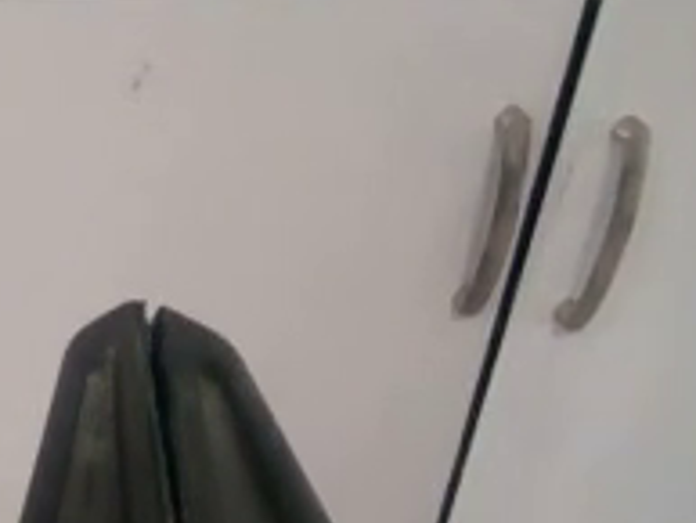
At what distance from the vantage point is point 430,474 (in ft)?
1.88

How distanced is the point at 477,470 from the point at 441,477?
16 millimetres

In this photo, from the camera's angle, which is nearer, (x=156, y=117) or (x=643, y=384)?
(x=156, y=117)

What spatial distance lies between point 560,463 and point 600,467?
20 mm

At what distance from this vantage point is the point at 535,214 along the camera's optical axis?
1.639 feet

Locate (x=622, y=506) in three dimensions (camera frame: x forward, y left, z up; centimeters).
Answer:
(61.1, -12.7, -11.9)

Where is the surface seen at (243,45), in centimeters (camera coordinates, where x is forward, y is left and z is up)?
(42.3, 3.7, 7.3)

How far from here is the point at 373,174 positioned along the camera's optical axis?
468 mm

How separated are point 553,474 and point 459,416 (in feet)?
0.21

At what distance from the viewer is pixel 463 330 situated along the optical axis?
0.53 metres

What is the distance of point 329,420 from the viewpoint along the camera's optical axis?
1.752 ft

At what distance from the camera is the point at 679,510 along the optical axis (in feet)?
2.04

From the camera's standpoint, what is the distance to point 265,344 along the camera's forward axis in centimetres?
50.0

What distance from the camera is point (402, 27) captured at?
437 mm

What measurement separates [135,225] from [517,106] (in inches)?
5.70

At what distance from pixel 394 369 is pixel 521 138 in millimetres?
113

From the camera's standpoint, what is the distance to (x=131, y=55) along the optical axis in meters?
0.41

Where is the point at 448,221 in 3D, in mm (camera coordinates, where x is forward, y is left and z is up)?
(491, -36, 14)

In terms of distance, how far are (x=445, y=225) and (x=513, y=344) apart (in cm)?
7.3
